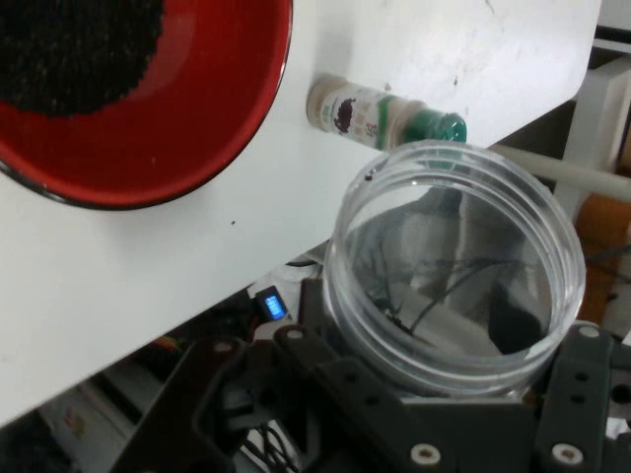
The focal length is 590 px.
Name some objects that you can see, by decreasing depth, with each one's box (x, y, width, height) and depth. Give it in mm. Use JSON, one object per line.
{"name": "small digital display", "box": [265, 296, 21, 24], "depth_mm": 820}
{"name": "spice bottle", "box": [307, 76, 159, 74], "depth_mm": 363}
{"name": "red bowl", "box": [0, 0, 292, 209], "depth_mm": 295}

